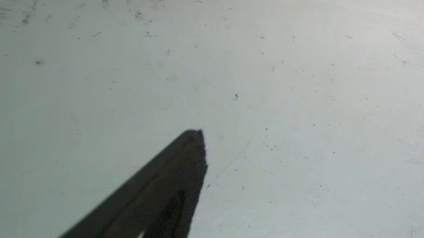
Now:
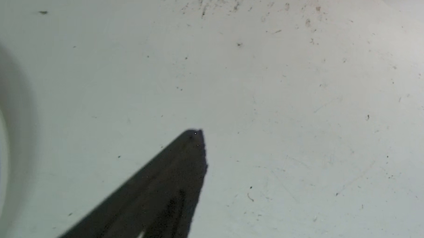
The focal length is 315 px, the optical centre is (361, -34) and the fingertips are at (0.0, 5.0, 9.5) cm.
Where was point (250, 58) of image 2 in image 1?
[58, 73]
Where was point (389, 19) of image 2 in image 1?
out of view
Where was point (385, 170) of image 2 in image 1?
[265, 143]
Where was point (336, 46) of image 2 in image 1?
[182, 33]
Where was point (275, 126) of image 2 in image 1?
[112, 140]
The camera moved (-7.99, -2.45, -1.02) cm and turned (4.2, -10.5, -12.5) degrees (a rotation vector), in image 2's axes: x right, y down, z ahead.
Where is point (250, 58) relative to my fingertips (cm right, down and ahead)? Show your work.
Same point in image 1: (58, 73)
Lens distortion: small
Corrected for the turn = (58, 73) rotated by (-4.2, 10.5, 12.5) degrees = (134, 27)
Shift in x = 134 - 250 = -116 px
Pixels from centre = 134 - 361 = -227 px
Depth = (focal length × move right - pixels from centre × move ahead) / shift = (315 × (-7.99) - (-227) × (-1.02)) / (-116) = (-2516.85 - 231.54) / (-116) = -2748.39 / (-116) = 23.7 cm
Right of the camera ≈ -8.3 cm
Down from the camera ≈ 6.5 cm
Offset = (right, down, depth) - fingertips = (-8.3, 6.5, 23.7) - (0.0, 5.0, 9.5) = (-8.3, 1.5, 14.2) cm
Between the fingers? no
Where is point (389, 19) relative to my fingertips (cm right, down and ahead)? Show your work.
Same point in image 1: out of view, so can't triangulate
Depth ≈ 30.4 cm
Right of the camera ≈ 2.7 cm
Down from the camera ≈ 4.8 cm
Offset = (right, down, depth) - fingertips = (2.7, 4.8, 30.4) - (0.0, 5.0, 9.5) = (2.7, -0.2, 20.9) cm
Between the fingers? no
